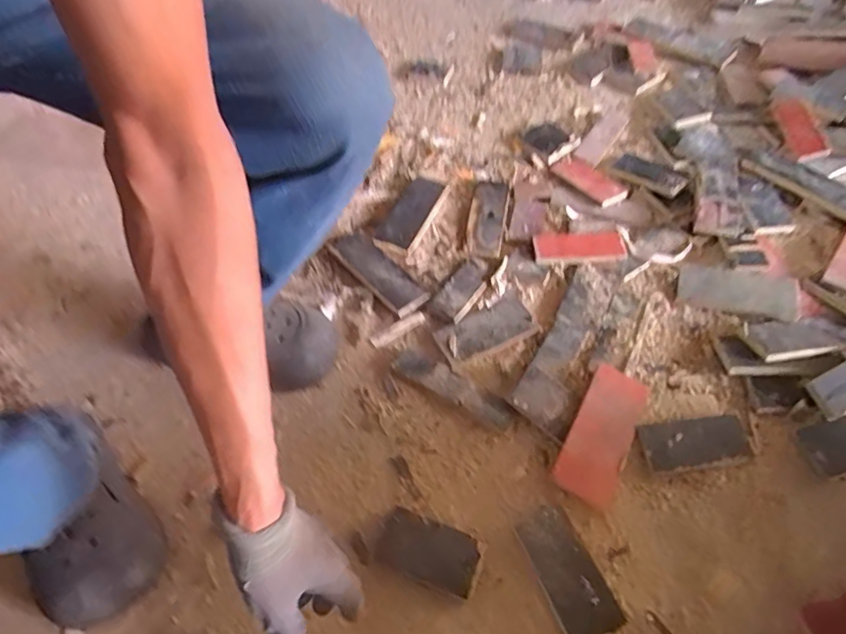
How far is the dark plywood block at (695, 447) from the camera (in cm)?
62.5
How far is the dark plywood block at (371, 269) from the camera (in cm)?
80.0
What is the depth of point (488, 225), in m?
0.857
